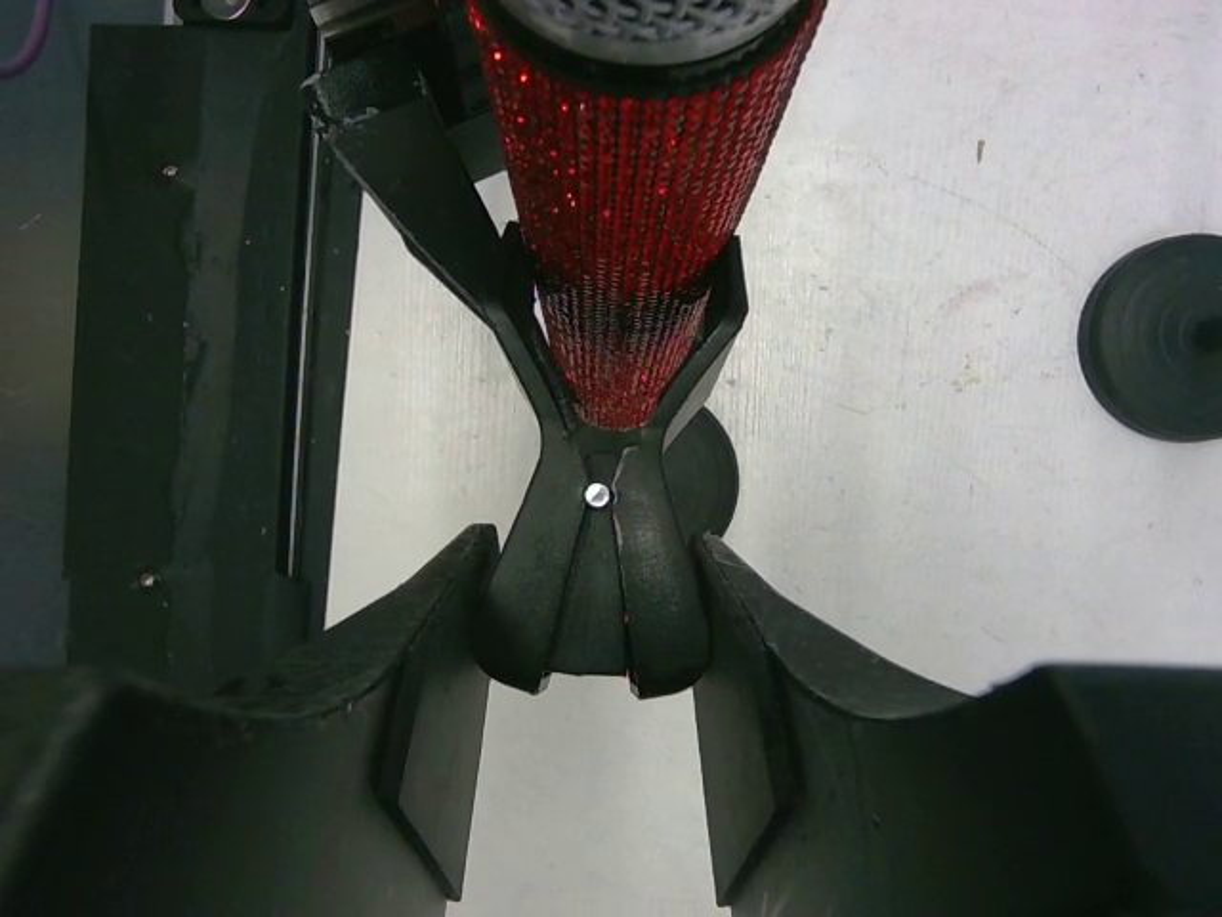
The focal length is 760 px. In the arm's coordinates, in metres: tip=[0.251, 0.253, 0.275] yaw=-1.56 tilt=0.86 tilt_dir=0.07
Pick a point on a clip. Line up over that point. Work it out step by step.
Clip: at (596, 554)
Spot straight below the gripper: (592, 550)
Error right in the image ≈ 0.002 m
Error up in the image ≈ 0.002 m
Image right, in the arm's axes = (cos(yaw), sin(yaw)) = (cos(-1.56), sin(-1.56)) = (0.011, -1.000)
Image up, in the arm's axes = (-sin(yaw), cos(yaw)) = (1.000, 0.011)
Move = error right · image right + error up · image up = 0.002 · (0.011, -1.000) + 0.002 · (1.000, 0.011) = (0.002, -0.002) m
Target = tip + move = (0.251, 0.253) + (0.002, -0.002) = (0.253, 0.251) m
Distance to move = √(0.002² + (-0.002)²) = 0.003 m
Already lined up (within 0.02 m)? 0.003 < 0.02, so yes
